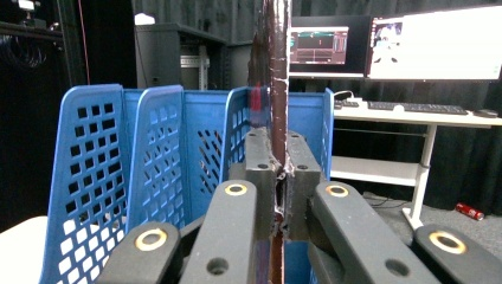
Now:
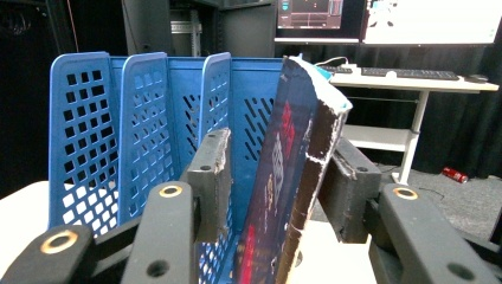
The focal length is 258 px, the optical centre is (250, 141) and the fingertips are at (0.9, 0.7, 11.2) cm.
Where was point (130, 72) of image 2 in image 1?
[146, 106]
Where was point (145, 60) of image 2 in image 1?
[161, 94]
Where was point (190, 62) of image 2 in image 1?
[206, 96]
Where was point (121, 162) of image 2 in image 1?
[130, 205]
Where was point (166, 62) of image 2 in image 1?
[182, 95]
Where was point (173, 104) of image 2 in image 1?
[187, 140]
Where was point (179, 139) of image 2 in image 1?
[191, 176]
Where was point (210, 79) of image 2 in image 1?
[232, 114]
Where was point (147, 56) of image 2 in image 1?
[164, 89]
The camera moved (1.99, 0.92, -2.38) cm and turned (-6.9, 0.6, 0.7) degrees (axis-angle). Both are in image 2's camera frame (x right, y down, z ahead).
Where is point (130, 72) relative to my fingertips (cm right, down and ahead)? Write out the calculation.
Same point in image 1: (146, 106)
Lens distortion: small
Without the rotation = (146, 106) rotated by (6.9, -0.6, -0.7) degrees = (140, 75)
Disparity in x = 140 - 130 = 10 px
Pixels from centre = 140 - 250 = -110 px
Depth = (focal length · move right - pixels from centre · move ahead) / disparity = (258 · 1.99 - (-110) · (-2.38)) / 10 = (513.42 - 261.8) / 10 = 251.62 / 10 = 25.2 cm
Right of the camera = (x - centre x) · depth / focal length = (130 - 250) · 25.2 / 258 = -11.7 cm
Down from the camera = (y - centre y) · depth / focal length = (72 - 141) · 25.2 / 258 = -6.7 cm
From the fingertips = (right, down, depth) - fingertips = (-11.7, -6.7, 25.2) - (0.9, 0.7, 11.2) = (-12.6, -7.4, 14.0) cm
Between the fingers? no
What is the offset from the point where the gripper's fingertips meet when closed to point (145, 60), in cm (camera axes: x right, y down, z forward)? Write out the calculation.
Same point in image 1: (161, 94)
Lens distortion: small
Without the rotation = (161, 94) rotated by (6.9, -0.6, -0.7) degrees = (154, 62)
Disparity in x = 154 - 145 = 9 px, too small to triangulate
Depth by eye ≈ 27.6 cm
Right of the camera = (x - centre x) · depth / focal length = (145 - 250) · 27.6 / 258 = -11.2 cm
Down from the camera = (y - centre y) · depth / focal length = (60 - 141) · 27.6 / 258 = -8.7 cm
From the fingertips = (right, down, depth) - fingertips = (-11.2, -8.7, 27.6) - (0.9, 0.7, 11.2) = (-12.1, -9.4, 16.4) cm
Between the fingers? no
